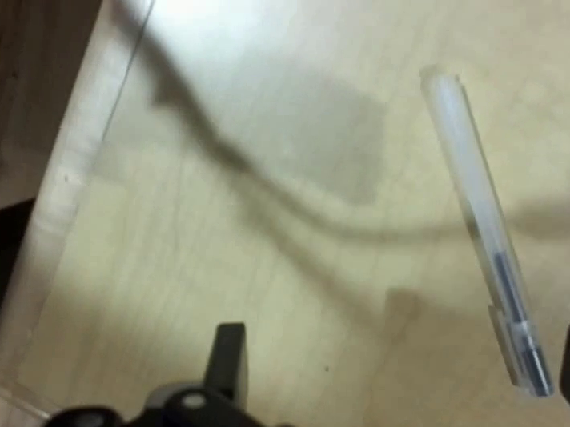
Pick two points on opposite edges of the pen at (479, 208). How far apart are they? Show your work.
Physical size ≈ 14.4 cm
Endpoints: (438, 69), (536, 396)
Size in pixels = √((536 − 438)² + (396 − 69)²) = 341 px
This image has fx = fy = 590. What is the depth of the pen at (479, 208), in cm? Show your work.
Distance = focal length × physical size ÷ size in pixels = 590 × 14.4 ÷ 341 = 24.9 cm
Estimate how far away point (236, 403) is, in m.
0.13
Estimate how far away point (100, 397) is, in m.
0.30
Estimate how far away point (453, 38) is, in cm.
22.4
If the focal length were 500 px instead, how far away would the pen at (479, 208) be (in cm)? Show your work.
Distance = focal length × physical size ÷ size in pixels = 500 × 14.4 ÷ 341 = 21.1 cm
